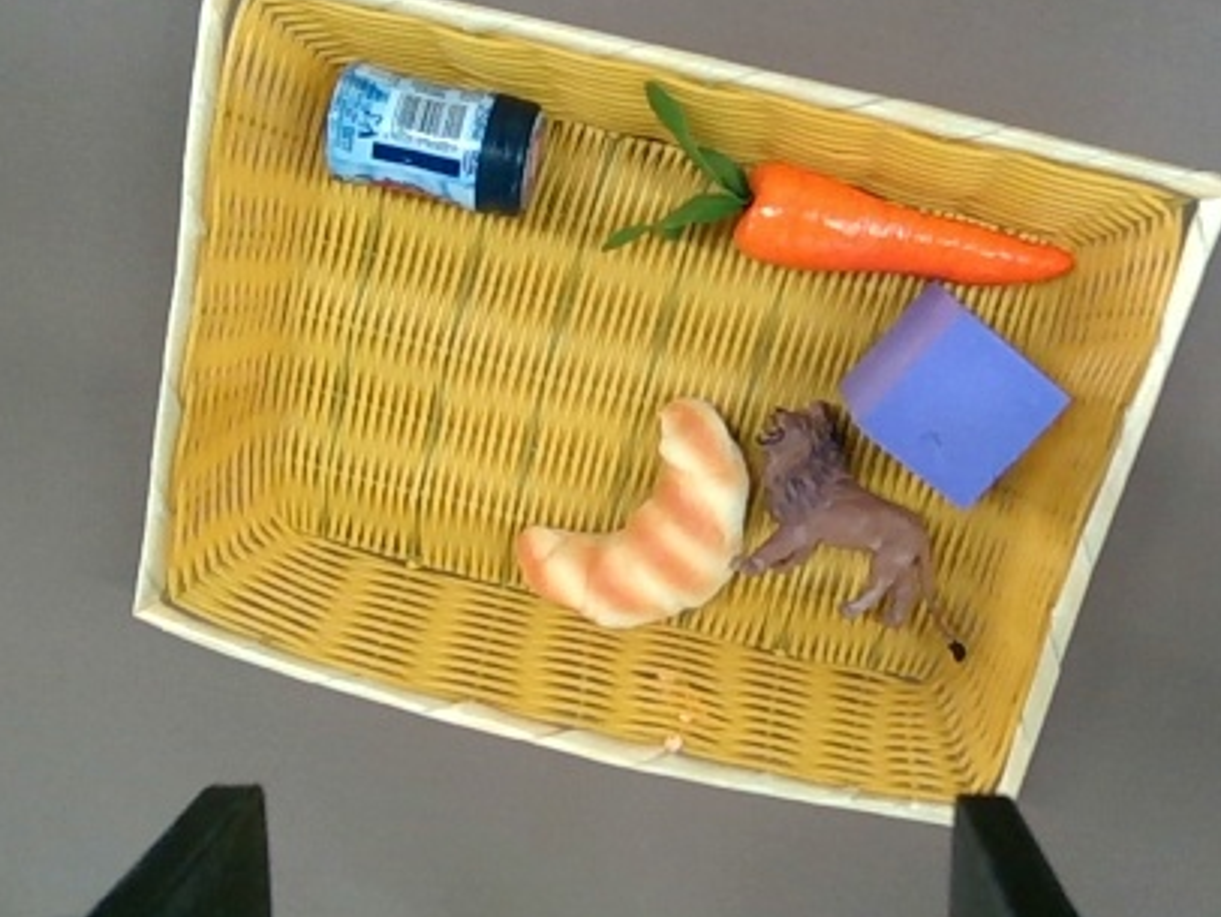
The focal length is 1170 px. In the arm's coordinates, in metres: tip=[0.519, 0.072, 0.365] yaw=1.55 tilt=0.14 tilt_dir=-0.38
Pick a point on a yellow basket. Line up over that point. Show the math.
Yellow basket: at (275, 452)
Going straight down, the gripper lands at: (704, 336)
Error right in the picture: about -0.198 m
Error up in the picture: about -0.054 m
Picture right, in the arm's axes = (cos(yaw), sin(yaw)) = (cos(1.55), sin(1.55)) = (0.021, 1.000)
Picture up, in the arm's axes = (-sin(yaw), cos(yaw)) = (-1.000, 0.021)
Move = error right * picture right + error up * picture up = -0.198 * (0.021, 1.000) + (-0.054) * (-1.000, 0.021) = (0.050, -0.199) m
Goal = tip + move = (0.519, 0.072) + (0.050, -0.199) = (0.569, -0.127) m
Distance to move = sqrt(0.050^2 + (-0.199)^2) = 0.205 m
Lined up already (within 0.02 m)? 0.205 >= 0.02, so no
